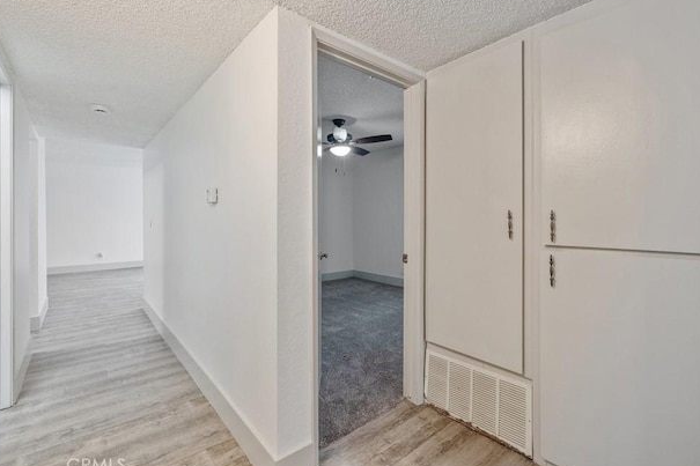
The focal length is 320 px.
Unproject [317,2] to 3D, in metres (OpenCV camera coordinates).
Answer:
(-0.14, -1.03, 1.43)

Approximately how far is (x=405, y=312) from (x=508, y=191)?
1043 mm

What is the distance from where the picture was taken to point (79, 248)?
725 cm

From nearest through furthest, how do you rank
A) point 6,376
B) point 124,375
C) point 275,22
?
point 275,22 < point 6,376 < point 124,375

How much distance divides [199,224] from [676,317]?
2.69 m

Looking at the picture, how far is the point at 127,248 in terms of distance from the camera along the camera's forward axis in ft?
25.9

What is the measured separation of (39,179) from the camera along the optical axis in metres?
4.09

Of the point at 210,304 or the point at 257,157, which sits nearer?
the point at 257,157

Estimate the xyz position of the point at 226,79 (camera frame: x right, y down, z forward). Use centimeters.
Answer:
(-77, -96, 201)

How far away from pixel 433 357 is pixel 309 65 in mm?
1898

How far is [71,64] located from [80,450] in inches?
90.1

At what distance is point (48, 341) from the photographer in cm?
330

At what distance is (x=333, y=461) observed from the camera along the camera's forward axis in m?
1.67

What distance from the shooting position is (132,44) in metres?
1.82

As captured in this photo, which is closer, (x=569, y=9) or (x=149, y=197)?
(x=569, y=9)

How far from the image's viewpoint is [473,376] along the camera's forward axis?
1.93m

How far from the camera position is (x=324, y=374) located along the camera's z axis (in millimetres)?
2634

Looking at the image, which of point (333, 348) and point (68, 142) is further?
point (68, 142)

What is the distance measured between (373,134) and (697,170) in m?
3.75

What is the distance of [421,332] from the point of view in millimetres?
2180

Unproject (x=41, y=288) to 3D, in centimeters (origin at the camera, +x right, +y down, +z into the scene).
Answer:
(-384, 69, 406)

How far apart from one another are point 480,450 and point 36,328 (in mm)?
4507

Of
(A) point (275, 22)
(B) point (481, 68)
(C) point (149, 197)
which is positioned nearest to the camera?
(A) point (275, 22)
